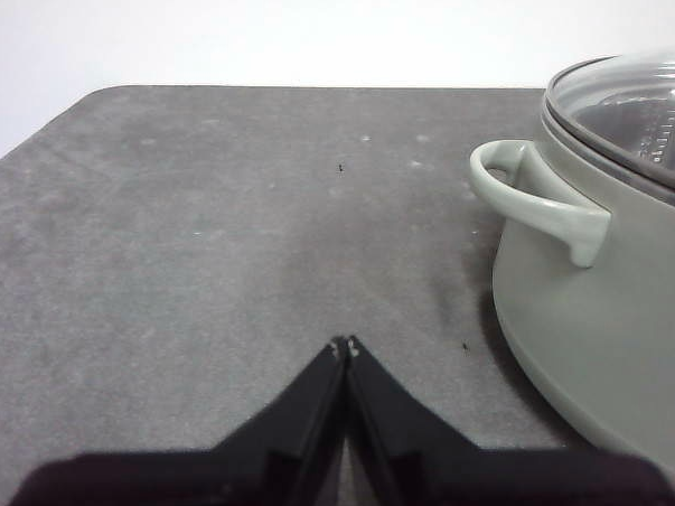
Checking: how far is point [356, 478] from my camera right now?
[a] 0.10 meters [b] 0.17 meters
a
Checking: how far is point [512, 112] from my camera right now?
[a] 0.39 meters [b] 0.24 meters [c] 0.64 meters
c
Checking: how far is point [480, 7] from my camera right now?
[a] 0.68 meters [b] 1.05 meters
a
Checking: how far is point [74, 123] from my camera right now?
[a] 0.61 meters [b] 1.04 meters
a
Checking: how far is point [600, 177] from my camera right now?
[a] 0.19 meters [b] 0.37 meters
a
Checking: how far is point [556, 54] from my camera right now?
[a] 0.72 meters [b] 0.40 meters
a
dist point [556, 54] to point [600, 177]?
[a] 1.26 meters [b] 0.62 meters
b
